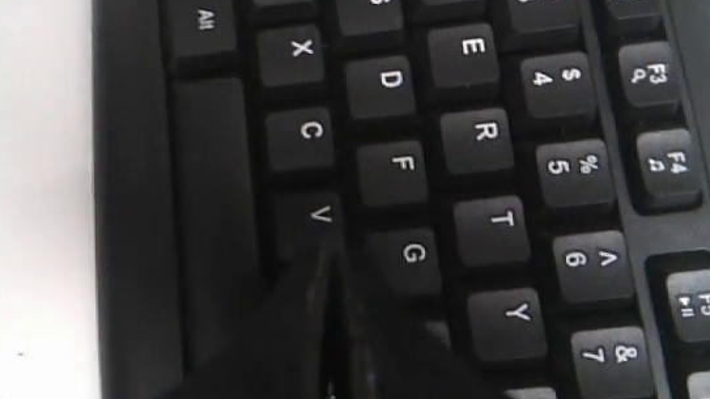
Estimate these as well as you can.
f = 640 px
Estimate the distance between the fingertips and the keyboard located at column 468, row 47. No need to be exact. 3 inches
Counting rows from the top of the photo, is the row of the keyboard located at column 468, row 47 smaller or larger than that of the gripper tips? smaller
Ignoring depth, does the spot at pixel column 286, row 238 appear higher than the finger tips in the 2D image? yes
